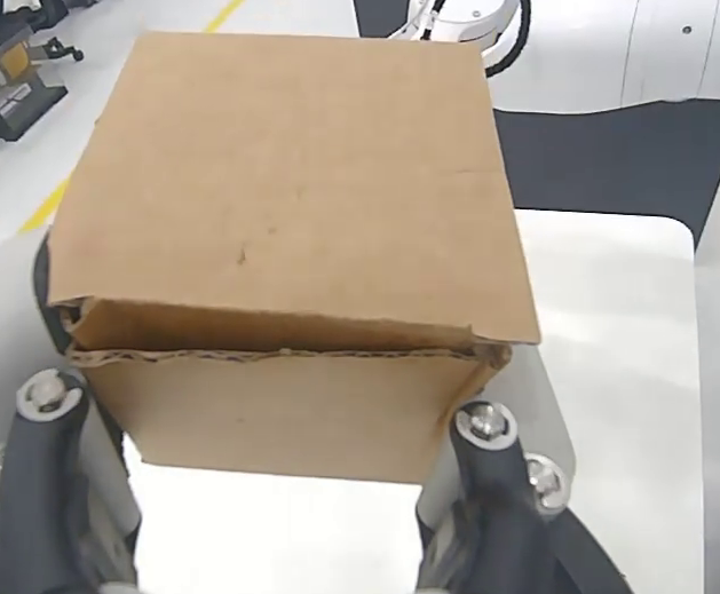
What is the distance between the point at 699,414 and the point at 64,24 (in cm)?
459.9

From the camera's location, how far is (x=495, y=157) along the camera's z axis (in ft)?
0.35

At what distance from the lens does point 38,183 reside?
228.8cm

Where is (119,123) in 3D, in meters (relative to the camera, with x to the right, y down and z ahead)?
(-0.048, -0.035, 0.103)

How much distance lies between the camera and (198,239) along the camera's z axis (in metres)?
0.09

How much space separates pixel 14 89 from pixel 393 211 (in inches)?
129.99

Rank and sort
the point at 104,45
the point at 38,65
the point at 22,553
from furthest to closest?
the point at 104,45 > the point at 38,65 > the point at 22,553

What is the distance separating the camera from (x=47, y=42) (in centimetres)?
331.6

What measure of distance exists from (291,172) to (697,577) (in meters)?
0.49

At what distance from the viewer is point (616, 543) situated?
0.46 meters

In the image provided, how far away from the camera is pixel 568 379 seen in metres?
0.56

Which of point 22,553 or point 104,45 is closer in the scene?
point 22,553

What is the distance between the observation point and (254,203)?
0.09m

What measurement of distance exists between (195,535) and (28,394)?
502 millimetres

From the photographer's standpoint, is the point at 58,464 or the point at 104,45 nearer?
the point at 58,464

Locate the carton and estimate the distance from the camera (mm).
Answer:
[291,243], 90 mm

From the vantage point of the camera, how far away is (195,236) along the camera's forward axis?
8.9 cm

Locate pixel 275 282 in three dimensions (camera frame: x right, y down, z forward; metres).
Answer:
(-0.013, -0.002, 0.085)
